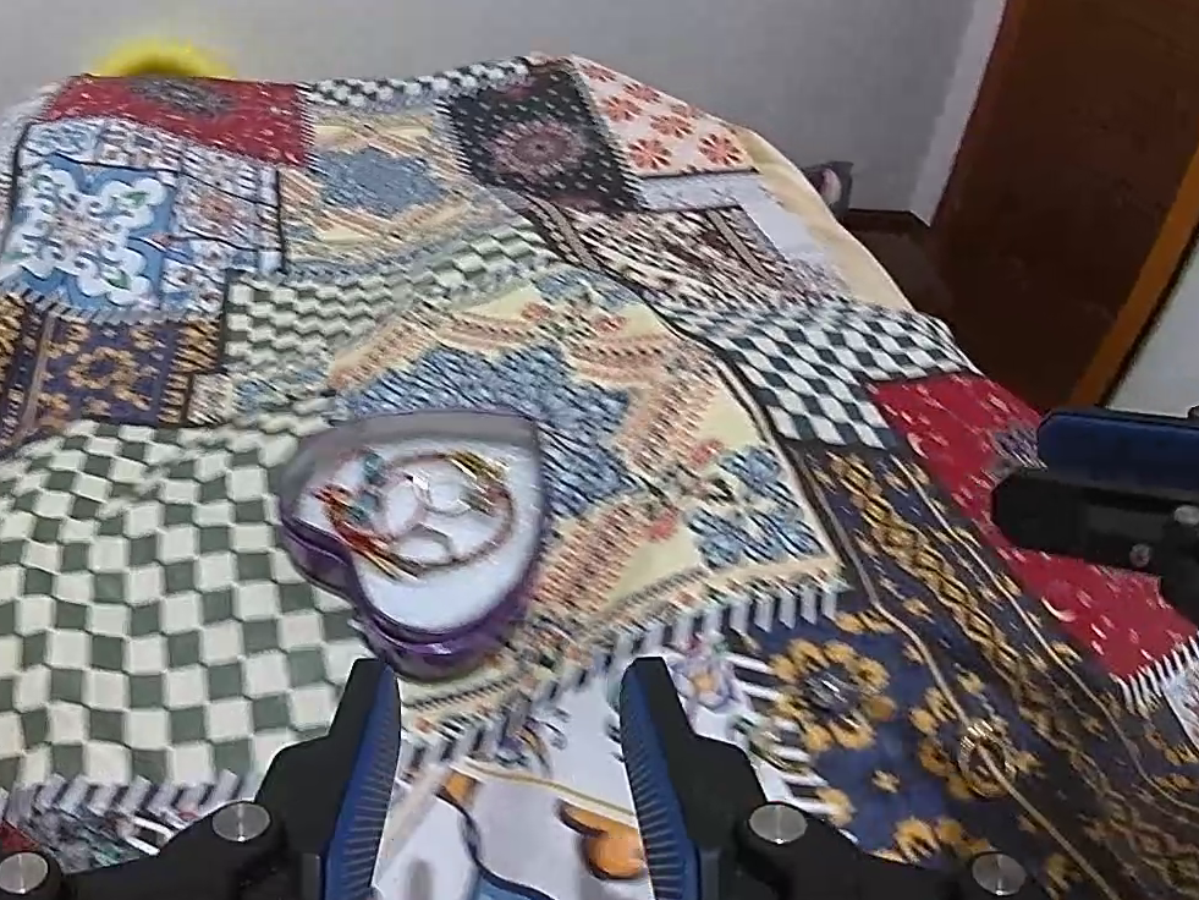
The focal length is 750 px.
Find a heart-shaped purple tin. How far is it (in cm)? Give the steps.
Pixel: (418, 537)
Edge pixels: (293, 558), (544, 534)
Apparent size = √((544 - 293)² + (558 - 534)²) = 252 px
Real size ≈ 9.0 cm
Depth = focal length · real size / apparent size = 750 · 9.0 / 252 = 26.8 cm
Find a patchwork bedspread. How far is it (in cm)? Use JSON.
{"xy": [120, 586], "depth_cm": 25.5}
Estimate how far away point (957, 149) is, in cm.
173.5
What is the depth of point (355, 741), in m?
0.09
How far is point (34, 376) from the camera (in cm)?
36.2
